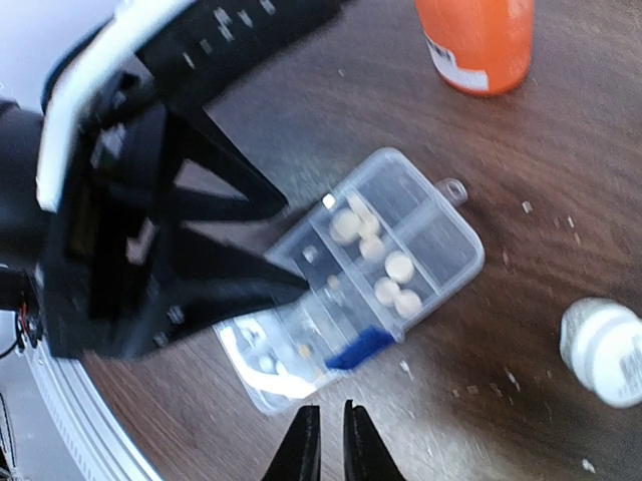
Of the spot at pixel (448,307) and the spot at pixel (466,33), the lower depth value goes to the spot at pixel (466,33).
From the viewpoint of this photo, the spot at pixel (585,264) is 117 mm away.
The distance from the camera to the spot at pixel (421,292) minus the distance to the spot at pixel (174,338) comes out to 31 mm.
Of the spot at pixel (524,257) and the spot at pixel (320,319), the shallower in depth is the spot at pixel (524,257).
